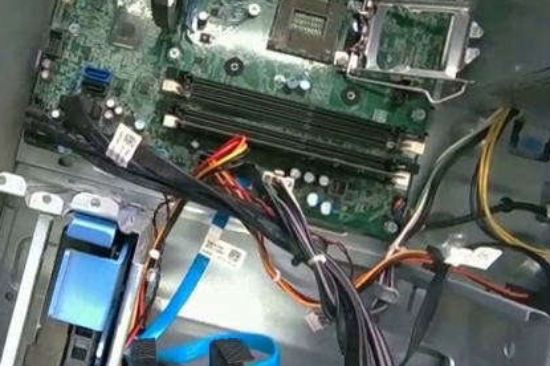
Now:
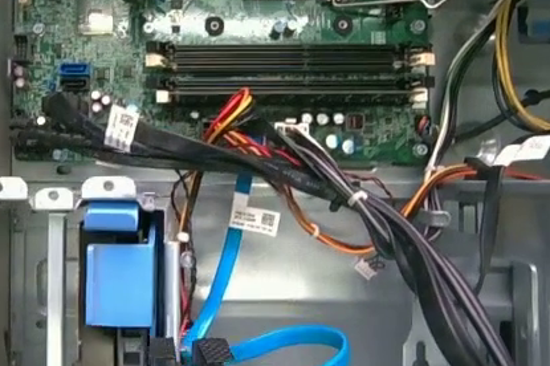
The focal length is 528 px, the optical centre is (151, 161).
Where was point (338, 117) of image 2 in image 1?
[324, 179]
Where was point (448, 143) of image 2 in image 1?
[418, 228]
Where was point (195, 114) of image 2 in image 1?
[195, 144]
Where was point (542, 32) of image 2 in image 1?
[531, 148]
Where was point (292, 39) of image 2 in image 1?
[301, 97]
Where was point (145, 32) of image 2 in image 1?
[169, 56]
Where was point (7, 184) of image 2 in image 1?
[9, 180]
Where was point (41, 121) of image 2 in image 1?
[55, 114]
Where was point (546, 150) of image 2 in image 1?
[490, 263]
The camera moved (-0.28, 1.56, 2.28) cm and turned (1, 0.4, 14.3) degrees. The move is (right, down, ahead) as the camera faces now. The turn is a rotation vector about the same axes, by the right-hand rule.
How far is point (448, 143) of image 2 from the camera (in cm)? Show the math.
Match in image 1: (418, 228)
Lens distortion: small
Corrected for the turn = (418, 228) rotated by (-1, -0.4, -14.3) degrees = (423, 170)
Parallax in y = 170 - 143 = 27 px
Pixels from centre = 170 - 161 = 9 px
Depth = (focal length · move down - pixels from centre · move ahead) / parallax = (528 · 1.56 - 9 · 2.28) / 27 = (823.68 - 20.52) / 27 = 803.16 / 27 = 29.7 cm
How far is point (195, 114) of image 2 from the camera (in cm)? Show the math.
Match in image 1: (195, 144)
Lens distortion: small
Corrected for the turn = (195, 144) rotated by (-1, -0.4, -14.3) degrees = (187, 143)
Parallax in y = 143 - 114 = 29 px
Pixels from centre = 143 - 161 = -18 px
Depth = (focal length · move down - pixels from centre · move ahead) / parallax = (528 · 1.56 - (-18) · 2.28) / 29 = (823.68 - (-41.04)) / 29 = 864.72 / 29 = 29.8 cm
